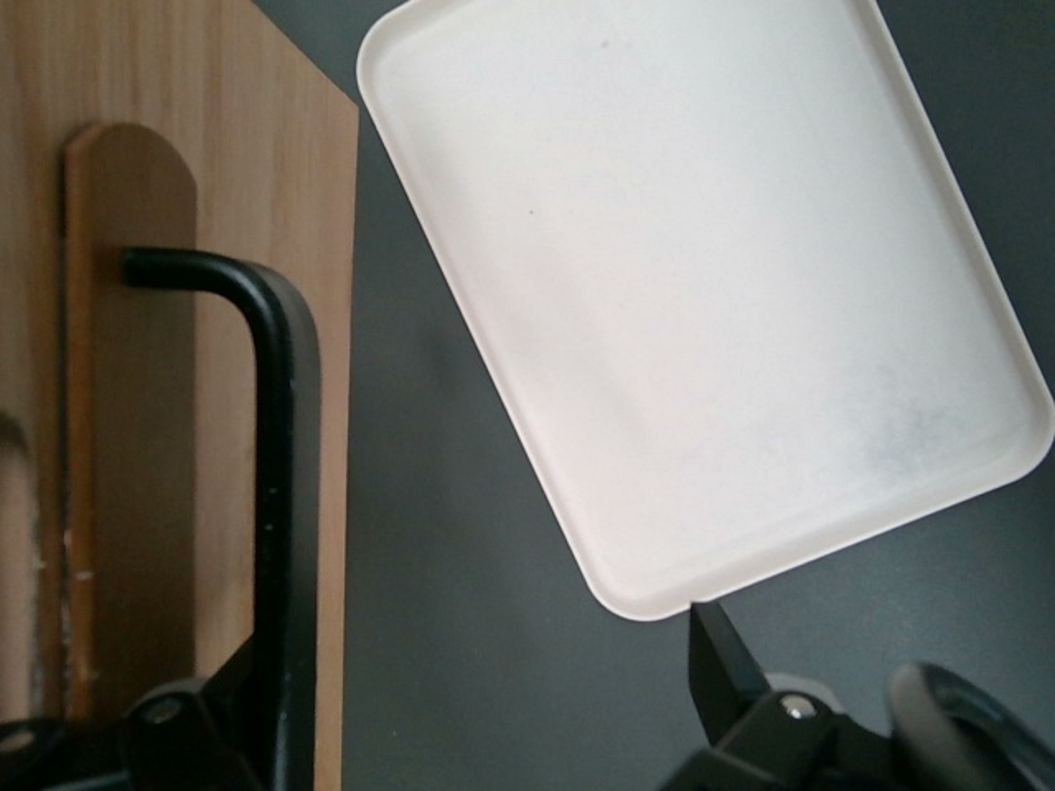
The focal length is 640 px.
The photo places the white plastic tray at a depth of 35 cm.
